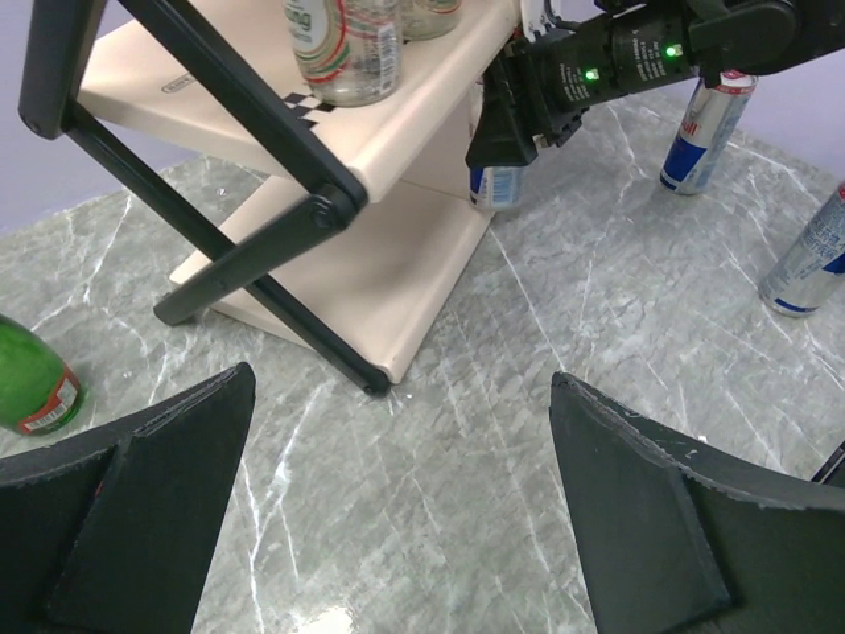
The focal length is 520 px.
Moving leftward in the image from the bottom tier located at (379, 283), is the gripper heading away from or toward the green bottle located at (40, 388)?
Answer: Toward.
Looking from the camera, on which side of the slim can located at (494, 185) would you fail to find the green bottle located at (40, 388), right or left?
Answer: Right.
